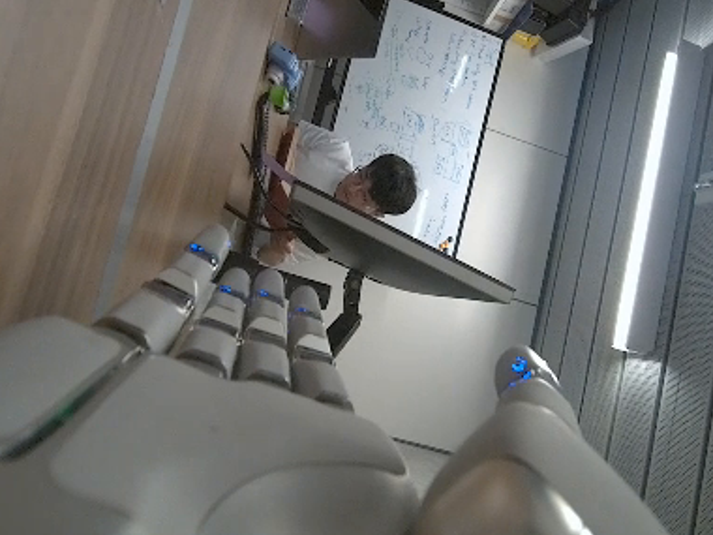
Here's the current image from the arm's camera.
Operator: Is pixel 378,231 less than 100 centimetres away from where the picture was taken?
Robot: yep
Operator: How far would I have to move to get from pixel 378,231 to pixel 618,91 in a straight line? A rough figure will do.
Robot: 238 centimetres
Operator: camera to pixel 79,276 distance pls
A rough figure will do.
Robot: 22 centimetres
